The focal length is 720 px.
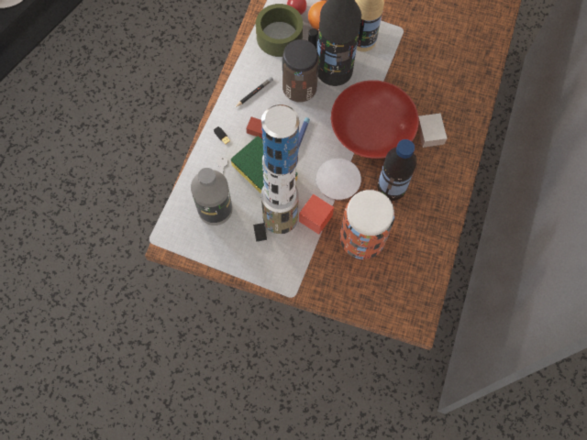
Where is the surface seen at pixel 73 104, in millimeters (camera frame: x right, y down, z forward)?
(-657, -347, 2158)

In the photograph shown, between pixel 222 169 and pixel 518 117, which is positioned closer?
pixel 222 169

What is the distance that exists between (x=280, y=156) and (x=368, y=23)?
487 millimetres

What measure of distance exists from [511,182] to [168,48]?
1.11 m

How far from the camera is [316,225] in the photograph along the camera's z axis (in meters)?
1.32

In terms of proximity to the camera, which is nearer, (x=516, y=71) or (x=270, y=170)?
(x=270, y=170)

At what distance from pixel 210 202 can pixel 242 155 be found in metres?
0.17

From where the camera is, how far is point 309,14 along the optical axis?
1488mm

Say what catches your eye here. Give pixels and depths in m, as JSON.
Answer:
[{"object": "jar", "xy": [366, 224], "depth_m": 1.221}, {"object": "block", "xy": [431, 130], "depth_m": 1.414}]

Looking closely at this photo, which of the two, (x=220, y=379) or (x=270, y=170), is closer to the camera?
(x=270, y=170)

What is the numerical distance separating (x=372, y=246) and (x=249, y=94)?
420mm

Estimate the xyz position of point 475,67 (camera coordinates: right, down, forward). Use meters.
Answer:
(0.377, -0.316, 1.494)

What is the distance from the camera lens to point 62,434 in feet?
6.00

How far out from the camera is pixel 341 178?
1400 mm

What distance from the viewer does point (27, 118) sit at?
84.25 inches

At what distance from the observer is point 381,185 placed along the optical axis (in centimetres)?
136.2

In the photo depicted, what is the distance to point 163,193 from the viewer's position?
2060 millimetres

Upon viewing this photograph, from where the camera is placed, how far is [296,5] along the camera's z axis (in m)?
1.50
